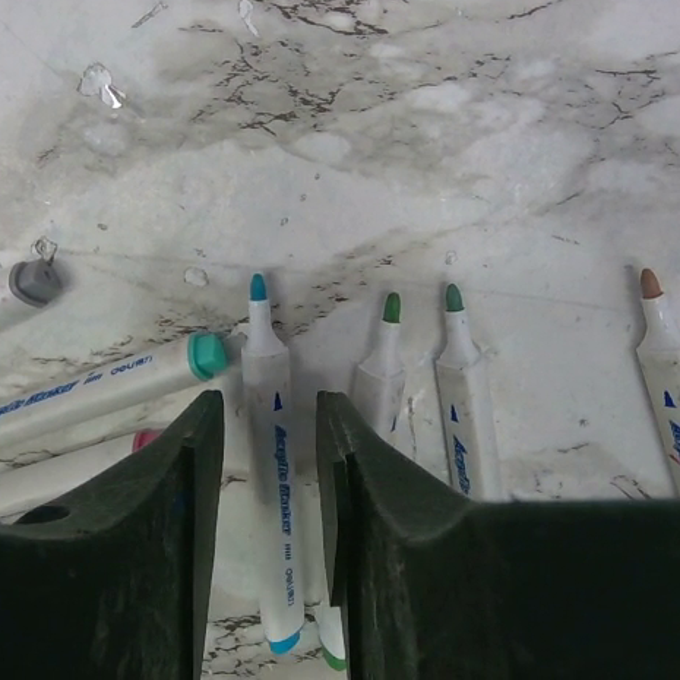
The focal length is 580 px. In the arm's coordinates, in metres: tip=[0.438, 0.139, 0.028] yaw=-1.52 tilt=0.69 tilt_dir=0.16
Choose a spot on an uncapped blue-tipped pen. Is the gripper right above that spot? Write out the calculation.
Uncapped blue-tipped pen: pixel (277, 461)
Where the gripper would land: (271, 399)
Gap right in the image ≈ 0.001 m
Gap up in the image ≈ -0.019 m
Image right, in the arm's axes = (cos(yaw), sin(yaw)) = (cos(-1.52), sin(-1.52)) = (0.051, -0.999)
Image up, in the arm's axes = (-sin(yaw), cos(yaw)) = (0.999, 0.051)
Move = gap right * image right + gap up * image up = 0.001 * (0.051, -0.999) + (-0.019) * (0.999, 0.051) = (-0.019, -0.002) m
Target = tip + move = (0.438, 0.139) + (-0.019, -0.002) = (0.419, 0.137) m
Length of the move = sqrt((-0.019)^2 + (-0.002)^2) = 0.019 m
Lined up (within 0.02 m)? 0.019 < 0.02, so yes
